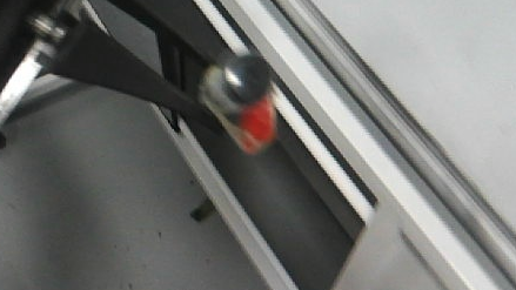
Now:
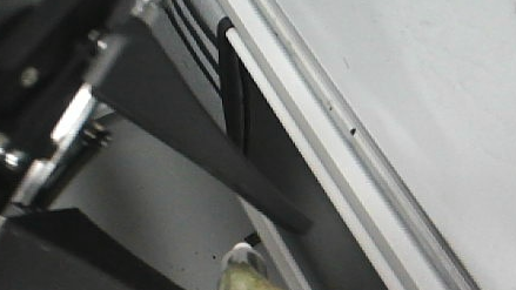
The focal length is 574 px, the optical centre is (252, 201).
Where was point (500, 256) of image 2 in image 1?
[421, 56]
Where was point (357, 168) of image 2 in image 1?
[287, 39]
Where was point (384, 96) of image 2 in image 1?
out of view
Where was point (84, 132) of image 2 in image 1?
moved
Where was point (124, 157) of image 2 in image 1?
[59, 139]
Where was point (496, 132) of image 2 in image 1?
out of view
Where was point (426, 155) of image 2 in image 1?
out of view
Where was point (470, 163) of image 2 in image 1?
out of view
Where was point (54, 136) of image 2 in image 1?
out of view
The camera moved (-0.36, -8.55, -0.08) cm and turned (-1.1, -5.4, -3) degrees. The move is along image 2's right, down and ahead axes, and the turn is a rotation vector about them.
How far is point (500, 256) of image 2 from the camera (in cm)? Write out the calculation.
Match in image 1: (421, 56)
Lens distortion: small
With the camera's turn undone = (421, 56) rotated by (1.1, 5.4, 3) degrees = (491, 50)
Shift in y = 50 - 256 = -206 px
Pixels from centre = 50 - 201 = -151 px
Depth = (focal length * move down - pixels from centre * move ahead) / shift = (574 * (-8.55) - (-151) * (-0.08)) / (-206) = (-4907.7 - 12.08) / (-206) = -4919.78 / (-206) = 23.9 cm
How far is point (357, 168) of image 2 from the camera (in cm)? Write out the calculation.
Match in image 1: (287, 39)
Lens distortion: small
With the camera's turn undone = (287, 39) rotated by (1.1, 5.4, 3) degrees = (351, 29)
Shift in y = 29 - 168 = -139 px
Pixels from centre = 29 - 201 = -172 px
Depth = (focal length * move down - pixels from centre * move ahead) / shift = (574 * (-8.55) - (-172) * (-0.08)) / (-139) = (-4907.7 - 13.76) / (-139) = -4921.46 / (-139) = 35.4 cm
